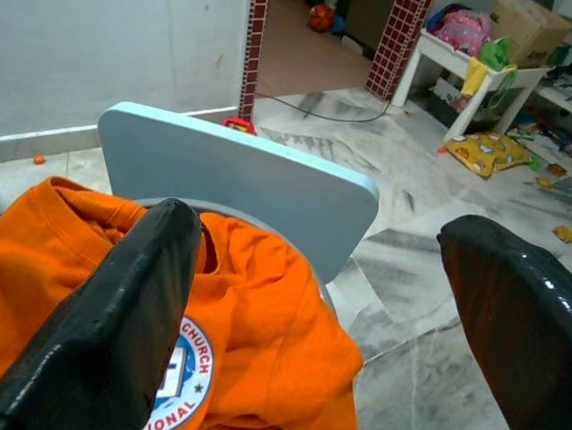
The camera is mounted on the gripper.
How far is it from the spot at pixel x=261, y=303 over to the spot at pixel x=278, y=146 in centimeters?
around 21.4 cm
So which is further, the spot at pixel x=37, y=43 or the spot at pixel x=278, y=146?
the spot at pixel x=37, y=43
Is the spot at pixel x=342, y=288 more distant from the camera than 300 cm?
no
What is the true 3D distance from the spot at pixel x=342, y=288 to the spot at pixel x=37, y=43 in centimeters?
around 113.3 cm
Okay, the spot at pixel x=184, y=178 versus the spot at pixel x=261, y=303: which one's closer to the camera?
the spot at pixel x=261, y=303
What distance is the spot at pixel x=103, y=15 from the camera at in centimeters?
around 107.4 cm
